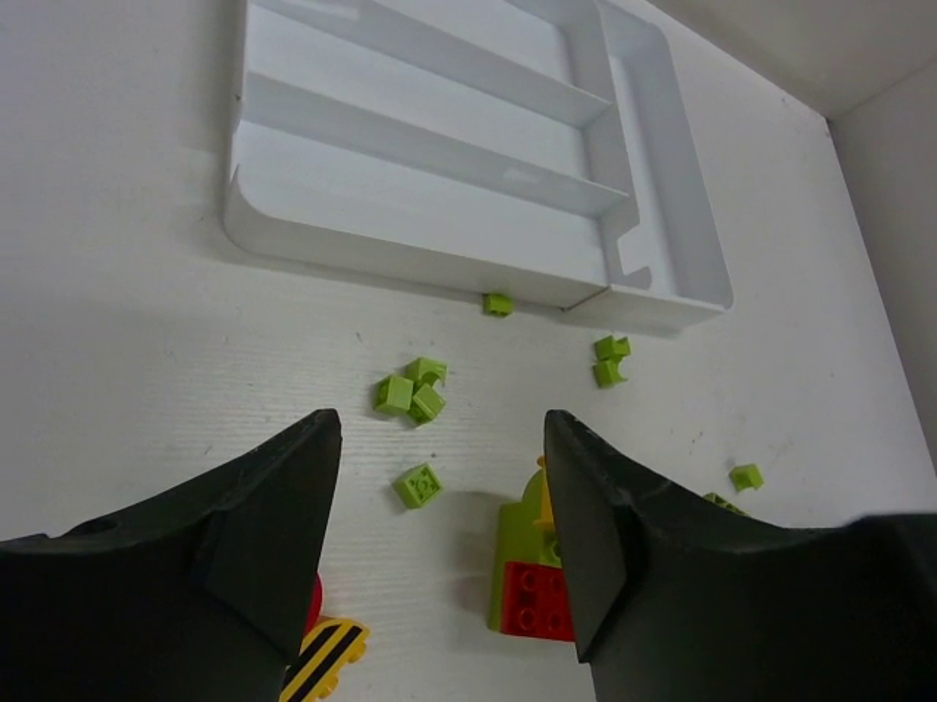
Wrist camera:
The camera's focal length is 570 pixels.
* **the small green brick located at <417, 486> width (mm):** 20
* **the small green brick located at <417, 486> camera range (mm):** 275
